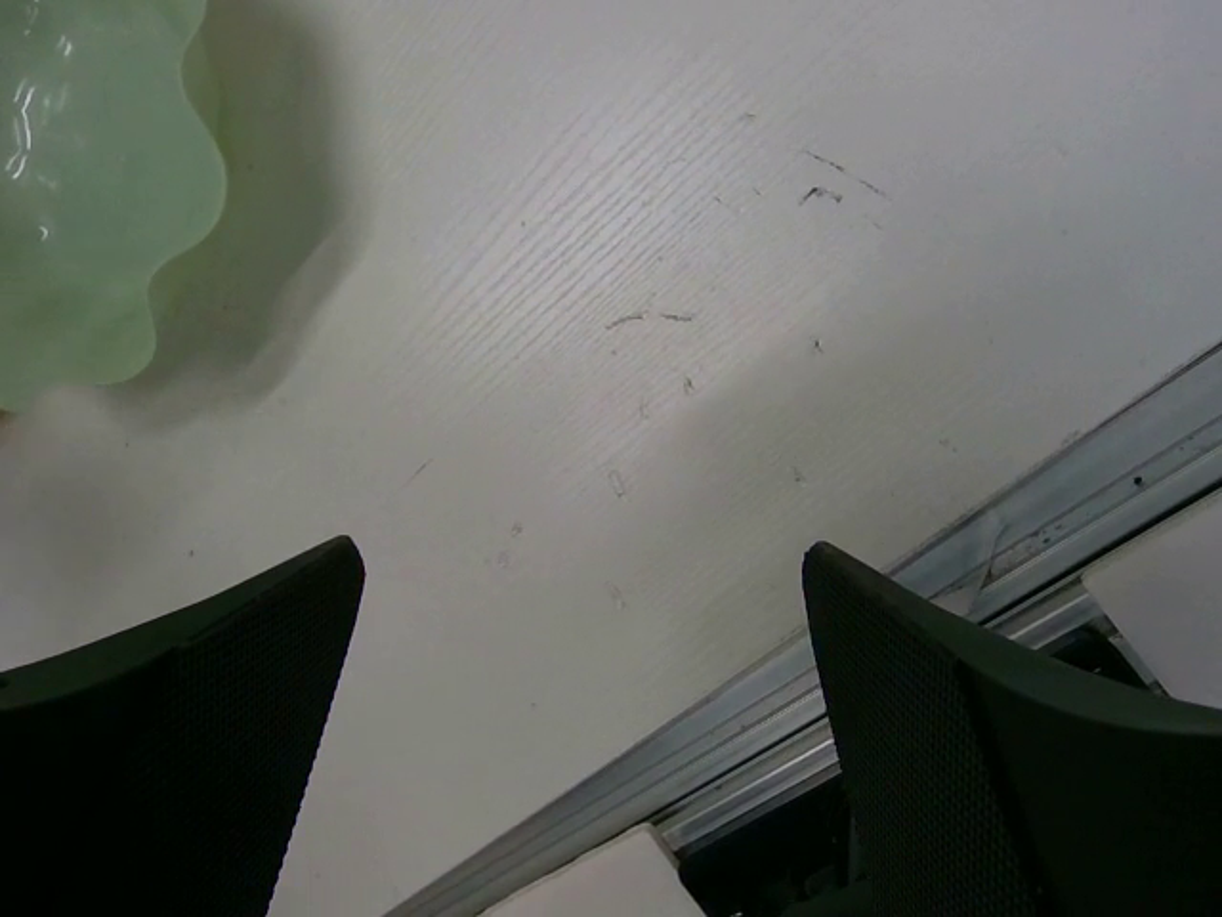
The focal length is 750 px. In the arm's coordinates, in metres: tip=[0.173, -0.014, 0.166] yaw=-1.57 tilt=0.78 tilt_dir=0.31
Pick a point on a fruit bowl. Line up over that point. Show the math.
Fruit bowl: at (111, 167)
Where the gripper would land: (709, 453)
Offset right in the image ~ -0.288 m
Offset up in the image ~ 0.125 m
Image right, in the arm's axes = (cos(yaw), sin(yaw)) = (cos(-1.57), sin(-1.57)) = (0.001, -1.000)
Image up, in the arm's axes = (-sin(yaw), cos(yaw)) = (1.000, 0.001)
Move = offset right * image right + offset up * image up = -0.288 * (0.001, -1.000) + 0.125 * (1.000, 0.001) = (0.125, 0.288) m
New position = tip + move = (0.173, -0.014) + (0.125, 0.288) = (0.298, 0.274) m
Distance to move = sqrt(0.125**2 + 0.288**2) = 0.314 m
Already lined up (within 0.02 m)? 0.314 >= 0.02, so no
